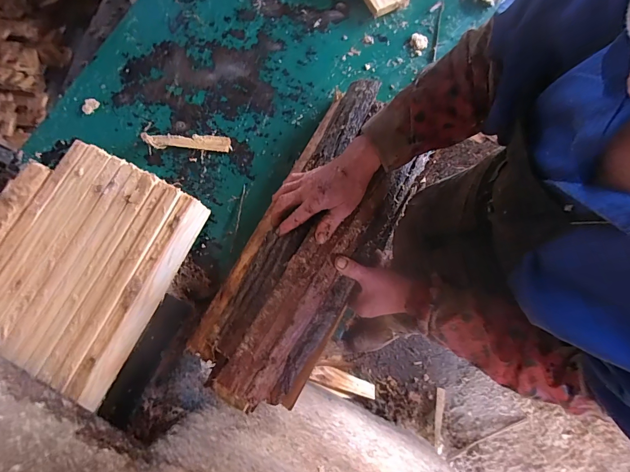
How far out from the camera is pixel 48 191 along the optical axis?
19.48 inches

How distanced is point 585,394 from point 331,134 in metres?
0.464

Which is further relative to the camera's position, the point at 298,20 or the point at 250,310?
the point at 298,20

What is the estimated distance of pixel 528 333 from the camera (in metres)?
0.379

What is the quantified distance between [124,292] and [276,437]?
1.224ft

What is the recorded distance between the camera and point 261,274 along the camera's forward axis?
0.485m

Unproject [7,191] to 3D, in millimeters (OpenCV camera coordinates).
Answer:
(-448, -65, 486)

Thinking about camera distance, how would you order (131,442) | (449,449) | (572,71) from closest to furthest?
(572,71), (131,442), (449,449)

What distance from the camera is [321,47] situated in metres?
0.654

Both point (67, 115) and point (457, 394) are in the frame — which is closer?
point (67, 115)

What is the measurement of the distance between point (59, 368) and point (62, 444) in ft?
0.439

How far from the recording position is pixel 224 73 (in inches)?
25.03

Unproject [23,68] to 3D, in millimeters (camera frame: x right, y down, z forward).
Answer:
(-1091, -628, 1245)

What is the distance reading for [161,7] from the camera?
67.7cm

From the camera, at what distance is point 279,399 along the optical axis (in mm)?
465

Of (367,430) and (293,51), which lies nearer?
(293,51)

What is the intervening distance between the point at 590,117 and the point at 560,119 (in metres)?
0.051

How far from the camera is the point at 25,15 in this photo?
128.5 centimetres

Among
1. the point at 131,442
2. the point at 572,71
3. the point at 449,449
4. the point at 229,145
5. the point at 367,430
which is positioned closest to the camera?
the point at 572,71

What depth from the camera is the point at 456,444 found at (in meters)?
1.221

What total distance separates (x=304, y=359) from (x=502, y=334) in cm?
25.7

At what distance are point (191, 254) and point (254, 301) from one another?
0.168 meters

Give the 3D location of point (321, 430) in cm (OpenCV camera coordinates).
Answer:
(1.4, 45.0, 77.1)
